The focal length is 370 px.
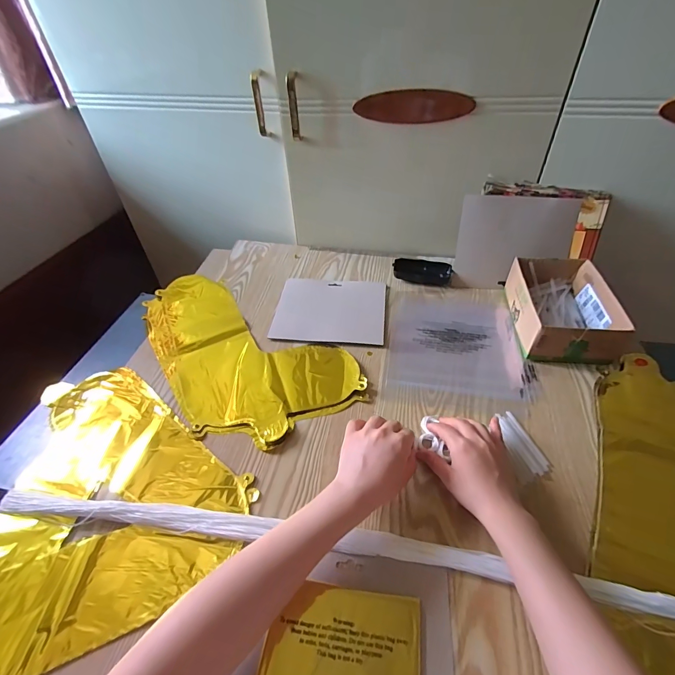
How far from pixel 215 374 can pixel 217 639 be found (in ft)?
1.174

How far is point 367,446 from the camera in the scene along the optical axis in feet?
1.305

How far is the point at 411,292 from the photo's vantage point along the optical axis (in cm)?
70.4

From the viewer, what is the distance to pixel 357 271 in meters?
0.763

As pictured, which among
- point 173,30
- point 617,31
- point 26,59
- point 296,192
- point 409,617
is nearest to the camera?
point 409,617

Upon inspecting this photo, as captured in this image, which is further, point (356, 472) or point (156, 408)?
point (156, 408)

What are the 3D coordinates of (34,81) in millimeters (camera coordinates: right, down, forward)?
(-773, -652, 939)

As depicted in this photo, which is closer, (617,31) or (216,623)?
(216,623)

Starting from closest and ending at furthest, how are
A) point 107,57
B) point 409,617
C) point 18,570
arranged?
point 409,617, point 18,570, point 107,57

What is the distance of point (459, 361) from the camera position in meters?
0.576

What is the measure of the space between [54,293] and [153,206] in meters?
0.345

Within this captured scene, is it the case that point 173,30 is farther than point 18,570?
Yes

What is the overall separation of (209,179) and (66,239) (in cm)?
44.1

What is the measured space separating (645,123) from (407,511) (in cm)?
68.5

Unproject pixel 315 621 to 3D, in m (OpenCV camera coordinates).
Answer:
(-0.020, 0.262, 0.340)

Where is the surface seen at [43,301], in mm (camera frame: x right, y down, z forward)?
(-693, -84, 867)

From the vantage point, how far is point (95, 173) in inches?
41.08

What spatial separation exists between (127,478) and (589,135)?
2.801 feet

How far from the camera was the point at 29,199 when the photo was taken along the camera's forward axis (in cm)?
91.3

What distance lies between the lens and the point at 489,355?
582mm

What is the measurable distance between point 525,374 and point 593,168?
1.281 feet

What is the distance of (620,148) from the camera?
1.983 ft

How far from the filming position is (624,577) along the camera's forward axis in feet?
1.176
